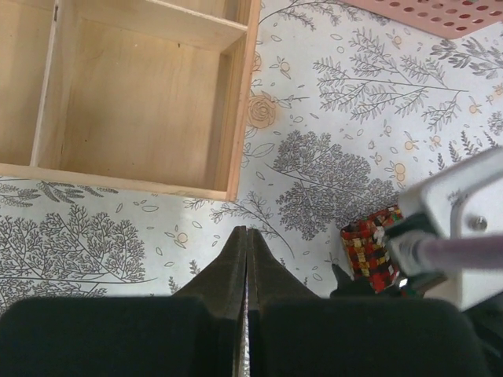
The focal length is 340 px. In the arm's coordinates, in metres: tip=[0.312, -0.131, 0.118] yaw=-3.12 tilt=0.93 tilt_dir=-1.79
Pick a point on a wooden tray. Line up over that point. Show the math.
Wooden tray: pixel (84, 92)
Spot straight below the gripper: (206, 219)
Offset right in the image ≈ -0.084 m
Offset up in the image ≈ 0.088 m
Image right, in the arm's axes = (cos(yaw), sin(yaw)) = (cos(-3.12), sin(-3.12)) = (-1.000, -0.022)
Image up, in the arm's axes = (-sin(yaw), cos(yaw)) = (0.022, -1.000)
Move = offset right × image right + offset up × image up = -0.084 × (-1.000, -0.022) + 0.088 × (0.022, -1.000) = (0.086, -0.086) m
Target = tip + move = (0.312, -0.131) + (0.086, -0.086) = (0.398, -0.217) m
Length of the move = √(0.086² + (-0.086)²) = 0.122 m
Lined up already (within 0.02 m)? 0.122 ≥ 0.02, so no
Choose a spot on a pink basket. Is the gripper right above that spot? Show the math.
Pink basket: pixel (449, 19)
Spot straight below the gripper: (206, 219)
Offset right in the image ≈ 0.203 m
Offset up in the image ≈ 0.171 m
Image right, in the arm's axes = (cos(yaw), sin(yaw)) = (cos(-3.12), sin(-3.12)) = (-1.000, -0.022)
Image up, in the arm's axes = (-sin(yaw), cos(yaw)) = (0.022, -1.000)
Move = offset right × image right + offset up × image up = 0.203 × (-1.000, -0.022) + 0.171 × (0.022, -1.000) = (-0.199, -0.175) m
Target = tip + move = (0.312, -0.131) + (-0.199, -0.175) = (0.113, -0.306) m
Length of the move = √((-0.199)² + (-0.175)²) = 0.265 m
Lined up (within 0.02 m)? 0.265 ≥ 0.02, so no
